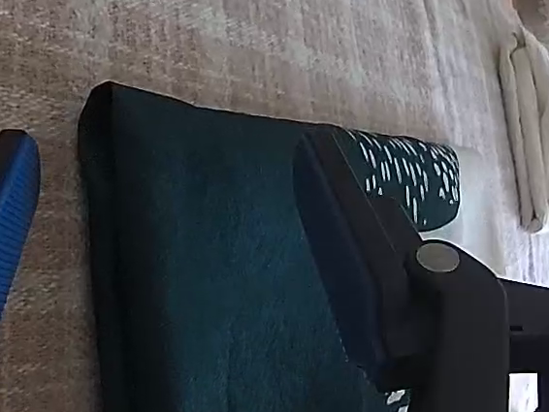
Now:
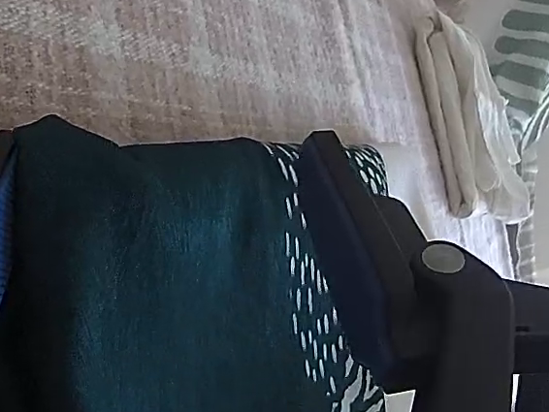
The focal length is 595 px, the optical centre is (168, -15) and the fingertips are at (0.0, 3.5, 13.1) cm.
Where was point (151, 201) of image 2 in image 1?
[221, 165]
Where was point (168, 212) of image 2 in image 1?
[238, 177]
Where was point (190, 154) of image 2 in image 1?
[261, 127]
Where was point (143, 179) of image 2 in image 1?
[213, 145]
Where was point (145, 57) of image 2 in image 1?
[247, 44]
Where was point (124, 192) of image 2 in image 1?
[196, 155]
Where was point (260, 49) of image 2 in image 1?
[350, 48]
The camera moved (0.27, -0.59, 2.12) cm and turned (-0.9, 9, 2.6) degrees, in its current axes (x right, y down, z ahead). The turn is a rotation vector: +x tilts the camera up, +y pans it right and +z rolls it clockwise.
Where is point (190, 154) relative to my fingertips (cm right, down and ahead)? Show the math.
In image 1: (261, 127)
Lens distortion: small
With the camera's turn undone = (261, 127) rotated by (0.9, -9, -2.6) degrees = (173, 113)
Parallax in y = 113 - 154 = -41 px
Pixels from centre = 113 - (-15) = 128 px
Depth = (focal length × move down - pixels from centre × move ahead) / parallax = (595 × (-0.59) - 128 × 2.12) / (-41) = (-351.05 - 271.36) / (-41) = -622.41 / (-41) = 15.2 cm
Right of the camera = (x - centre x) × depth / focal length = (190 - 168) × 15.2 / 595 = 0.6 cm
Down from the camera = (y - centre y) × depth / focal length = (154 - (-15)) × 15.2 / 595 = 4.3 cm
From the fingertips = (right, down, depth) - fingertips = (0.6, 4.3, 15.2) - (0.0, 3.5, 13.1) = (0.6, 0.8, 2.1) cm
Between the fingers? no
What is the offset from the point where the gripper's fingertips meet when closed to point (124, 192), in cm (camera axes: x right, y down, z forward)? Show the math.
In image 1: (196, 155)
Lens distortion: too large to triangulate
Estimated depth ≈ 11.7 cm
Right of the camera = (x - centre x) × depth / focal length = (124 - 168) × 11.7 / 595 = -0.9 cm
Down from the camera = (y - centre y) × depth / focal length = (192 - (-15)) × 11.7 / 595 = 4.1 cm
From the fingertips = (right, down, depth) - fingertips = (-0.9, 4.1, 11.7) - (0.0, 3.5, 13.1) = (-0.9, 0.6, -1.4) cm
Between the fingers? yes
